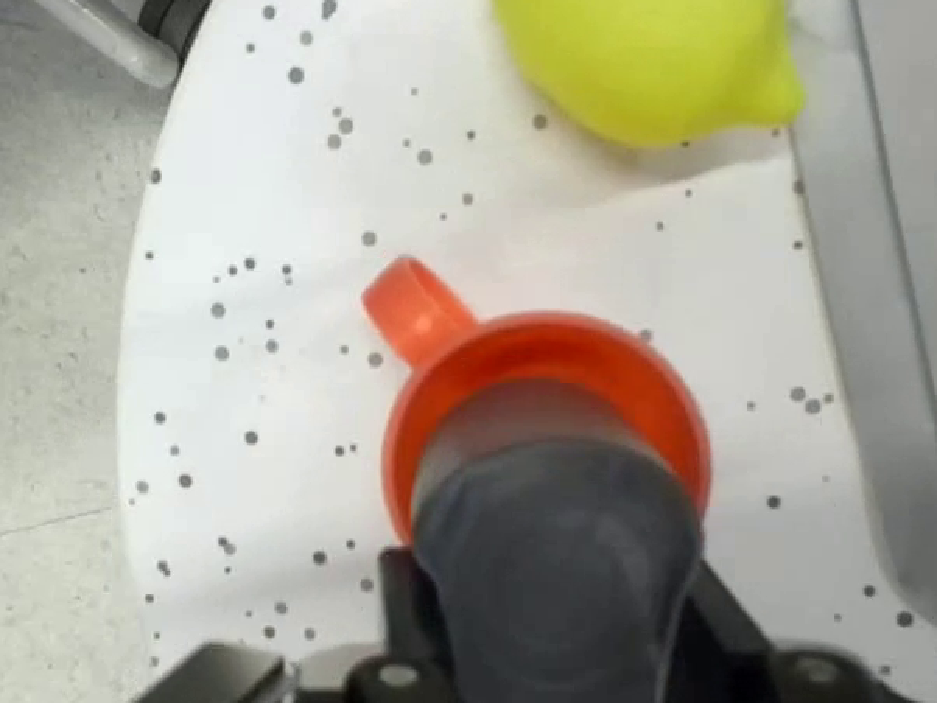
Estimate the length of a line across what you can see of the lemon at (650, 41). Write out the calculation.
True size ≈ 4.6 cm
Edge pixels: (506, 41), (786, 41)
Apparent size = 786 - 506 = 280 px
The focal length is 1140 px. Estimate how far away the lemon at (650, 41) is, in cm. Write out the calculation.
Depth = focal length * true size / apparent size = 1140 * 4.6 / 280 = 18.7 cm
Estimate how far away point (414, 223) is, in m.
0.236
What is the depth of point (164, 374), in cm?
25.4
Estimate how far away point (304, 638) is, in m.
0.263
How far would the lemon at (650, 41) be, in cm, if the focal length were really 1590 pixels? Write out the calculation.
Depth = focal length * true size / apparent size = 1590 * 4.6 / 280 = 26.1 cm
